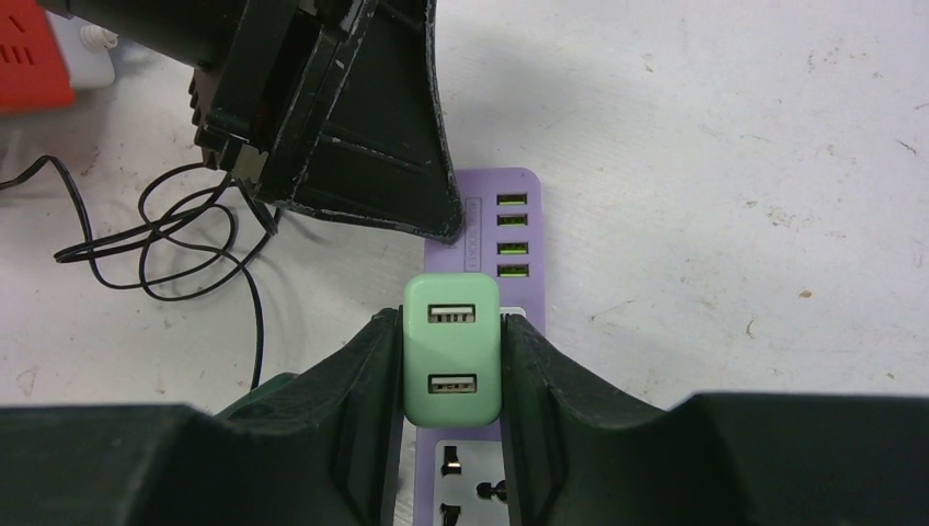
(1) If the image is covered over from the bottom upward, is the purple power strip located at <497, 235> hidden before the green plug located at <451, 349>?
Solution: no
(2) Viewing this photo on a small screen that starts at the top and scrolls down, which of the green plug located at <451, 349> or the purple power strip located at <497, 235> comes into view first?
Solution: the purple power strip
